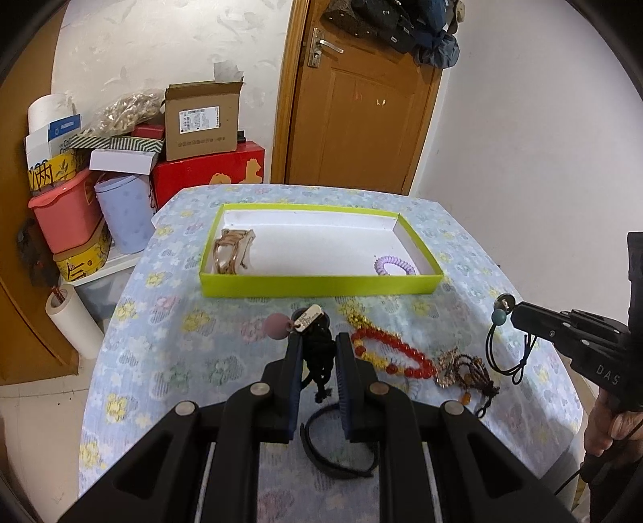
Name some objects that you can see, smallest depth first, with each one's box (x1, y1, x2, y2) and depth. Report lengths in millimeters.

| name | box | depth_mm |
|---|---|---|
| brown braided bracelet | [435, 347, 500, 418] | 207 |
| yellow-green box tray | [199, 203, 444, 298] | 230 |
| purple spiral hair tie | [375, 255, 416, 276] | 312 |
| red box | [131, 124, 165, 140] | 491 |
| blue plastic bin | [95, 173, 156, 254] | 540 |
| brown cardboard box | [165, 81, 243, 161] | 593 |
| red box | [152, 141, 265, 208] | 773 |

